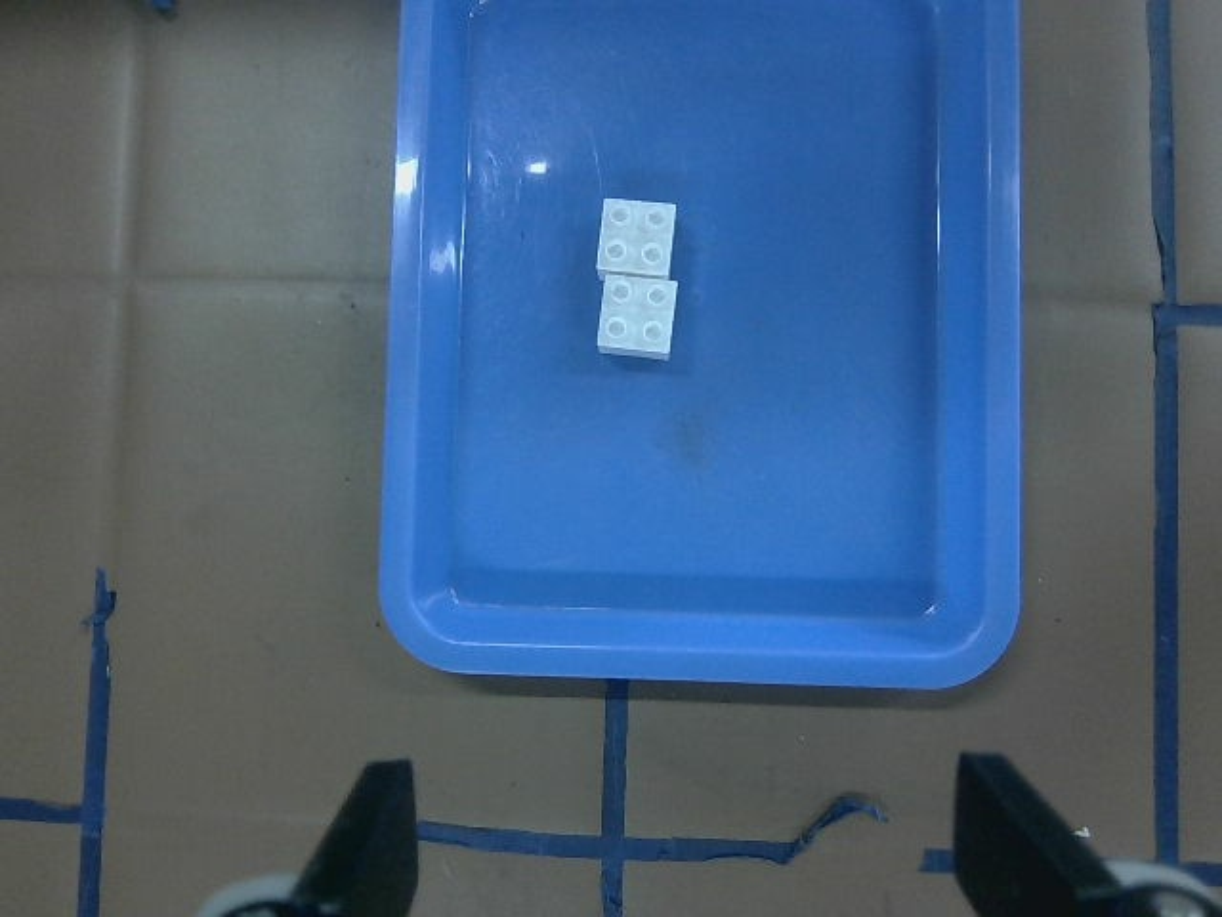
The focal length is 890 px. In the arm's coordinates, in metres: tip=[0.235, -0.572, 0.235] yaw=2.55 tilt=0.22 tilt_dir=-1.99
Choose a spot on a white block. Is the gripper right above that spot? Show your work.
White block: at (638, 304)
Going straight down, the gripper lands at: (666, 650)
Error right in the picture ≈ -0.008 m
Error up in the picture ≈ 0.146 m
Picture right, in the arm's axes = (cos(yaw), sin(yaw)) = (cos(2.55), sin(2.55)) = (-0.830, 0.558)
Picture up, in the arm's axes = (-sin(yaw), cos(yaw)) = (-0.558, -0.830)
Move = error right × picture right + error up × picture up = -0.008 × (-0.830, 0.558) + 0.146 × (-0.558, -0.830) = (-0.075, -0.126) m
New position = tip + move = (0.235, -0.572) + (-0.075, -0.126) = (0.160, -0.698) m
Length of the move = √((-0.075)² + (-0.126)²) = 0.147 m
Lined up (within 0.02 m)? 0.147 ≥ 0.02, so no
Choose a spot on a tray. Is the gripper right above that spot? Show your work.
Tray: at (778, 505)
Going straight down, the gripper lands at: (666, 650)
Error right in the picture ≈ 0.051 m
Error up in the picture ≈ 0.060 m
Picture right, in the arm's axes = (cos(yaw), sin(yaw)) = (cos(2.55), sin(2.55)) = (-0.830, 0.558)
Picture up, in the arm's axes = (-sin(yaw), cos(yaw)) = (-0.558, -0.830)
Move = error right × picture right + error up × picture up = 0.051 × (-0.830, 0.558) + 0.060 × (-0.558, -0.830) = (-0.076, -0.021) m
New position = tip + move = (0.235, -0.572) + (-0.076, -0.021) = (0.159, -0.593) m
Length of the move = √((-0.076)² + (-0.021)²) = 0.079 m
Lined up (within 0.02 m)? 0.079 ≥ 0.02, so no
